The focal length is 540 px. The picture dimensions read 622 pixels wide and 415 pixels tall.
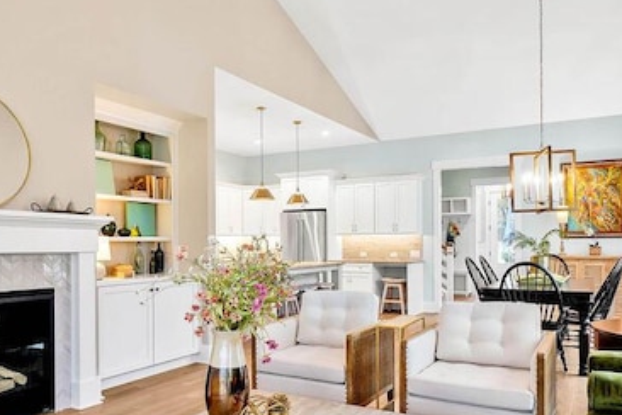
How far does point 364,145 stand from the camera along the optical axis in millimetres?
8784

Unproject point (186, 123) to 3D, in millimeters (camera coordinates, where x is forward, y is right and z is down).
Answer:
(5209, -1204, -791)

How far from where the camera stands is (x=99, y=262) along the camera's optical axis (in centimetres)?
465

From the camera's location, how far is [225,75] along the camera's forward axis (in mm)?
5318

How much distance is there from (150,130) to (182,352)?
211 cm

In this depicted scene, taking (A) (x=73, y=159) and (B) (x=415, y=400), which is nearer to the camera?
(B) (x=415, y=400)

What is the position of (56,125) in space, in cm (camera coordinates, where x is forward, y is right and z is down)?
(372, -176, -56)

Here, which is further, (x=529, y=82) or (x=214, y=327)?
(x=529, y=82)

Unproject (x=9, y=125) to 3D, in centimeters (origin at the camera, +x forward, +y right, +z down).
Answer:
(340, -191, -51)

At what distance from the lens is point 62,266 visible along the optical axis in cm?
372

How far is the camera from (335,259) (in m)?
8.96

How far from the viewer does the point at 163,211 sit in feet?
17.4

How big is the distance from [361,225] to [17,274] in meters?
5.85

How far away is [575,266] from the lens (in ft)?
24.0

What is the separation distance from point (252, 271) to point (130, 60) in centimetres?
301

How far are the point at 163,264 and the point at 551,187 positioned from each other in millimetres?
3629

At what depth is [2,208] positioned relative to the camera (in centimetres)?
335

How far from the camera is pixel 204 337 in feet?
16.6

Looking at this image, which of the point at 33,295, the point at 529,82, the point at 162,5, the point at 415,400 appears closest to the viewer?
the point at 415,400

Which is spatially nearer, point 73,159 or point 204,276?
point 204,276

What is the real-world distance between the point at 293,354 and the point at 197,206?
222 centimetres

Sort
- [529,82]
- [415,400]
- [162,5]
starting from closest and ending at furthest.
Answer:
[415,400] → [162,5] → [529,82]

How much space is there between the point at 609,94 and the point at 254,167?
5.40 m
